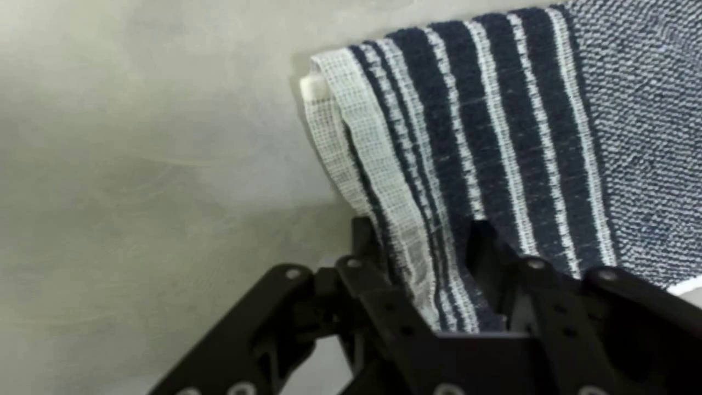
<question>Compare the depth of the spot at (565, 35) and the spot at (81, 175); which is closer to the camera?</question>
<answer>the spot at (81, 175)</answer>
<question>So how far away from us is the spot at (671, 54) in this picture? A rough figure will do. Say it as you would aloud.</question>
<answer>one hundred eighty-five millimetres</answer>
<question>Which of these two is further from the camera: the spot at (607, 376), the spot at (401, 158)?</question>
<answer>the spot at (401, 158)</answer>
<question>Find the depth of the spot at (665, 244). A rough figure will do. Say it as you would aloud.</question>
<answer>one hundred ninety-five millimetres</answer>
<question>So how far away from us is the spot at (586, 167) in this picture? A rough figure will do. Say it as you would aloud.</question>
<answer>one hundred eighty-one millimetres</answer>
